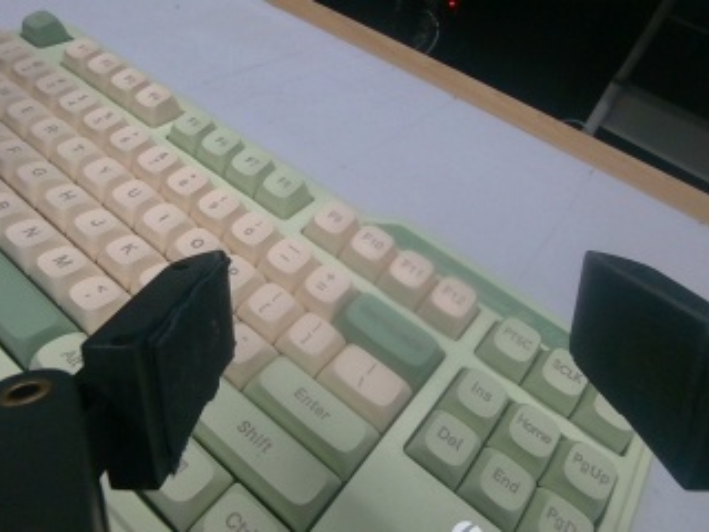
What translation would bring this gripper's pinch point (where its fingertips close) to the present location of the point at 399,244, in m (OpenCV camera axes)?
(0.008, -0.015, 0.086)

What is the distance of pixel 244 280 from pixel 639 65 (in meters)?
1.530

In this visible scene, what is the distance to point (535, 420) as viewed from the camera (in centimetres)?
15.0

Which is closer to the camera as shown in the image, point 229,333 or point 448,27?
point 229,333

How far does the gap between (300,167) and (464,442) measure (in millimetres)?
185

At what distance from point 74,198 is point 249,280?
77 millimetres

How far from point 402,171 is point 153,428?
24.9 cm

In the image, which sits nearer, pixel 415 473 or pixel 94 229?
pixel 415 473

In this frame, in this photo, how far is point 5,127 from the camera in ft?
0.677

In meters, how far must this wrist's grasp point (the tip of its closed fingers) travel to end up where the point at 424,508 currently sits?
0.067

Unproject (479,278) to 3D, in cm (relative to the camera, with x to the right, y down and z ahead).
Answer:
(5.1, 0.5, 19.6)

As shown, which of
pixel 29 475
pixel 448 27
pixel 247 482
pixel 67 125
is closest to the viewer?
pixel 29 475

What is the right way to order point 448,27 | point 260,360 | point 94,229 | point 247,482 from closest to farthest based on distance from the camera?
point 247,482, point 260,360, point 94,229, point 448,27

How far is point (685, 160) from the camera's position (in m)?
1.345

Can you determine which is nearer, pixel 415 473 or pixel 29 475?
pixel 29 475

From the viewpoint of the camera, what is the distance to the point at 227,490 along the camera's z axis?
12.7cm

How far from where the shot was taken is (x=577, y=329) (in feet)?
0.319

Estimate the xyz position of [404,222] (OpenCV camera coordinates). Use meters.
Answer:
(0.022, -0.019, 0.212)

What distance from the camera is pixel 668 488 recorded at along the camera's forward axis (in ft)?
0.595

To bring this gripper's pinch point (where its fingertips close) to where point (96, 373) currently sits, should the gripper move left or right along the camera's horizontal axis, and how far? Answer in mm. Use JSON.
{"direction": "left", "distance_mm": 46}

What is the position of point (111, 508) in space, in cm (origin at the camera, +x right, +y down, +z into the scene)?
(-6.2, 6.2, 12.4)

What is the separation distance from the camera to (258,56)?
1.190 feet

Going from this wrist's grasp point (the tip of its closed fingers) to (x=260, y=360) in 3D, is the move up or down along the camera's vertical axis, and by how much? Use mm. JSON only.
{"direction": "down", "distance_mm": 23}

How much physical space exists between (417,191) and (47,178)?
183mm

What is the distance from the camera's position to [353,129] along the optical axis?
318mm

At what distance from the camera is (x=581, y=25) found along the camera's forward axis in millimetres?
1362

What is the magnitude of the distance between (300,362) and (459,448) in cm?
5.6
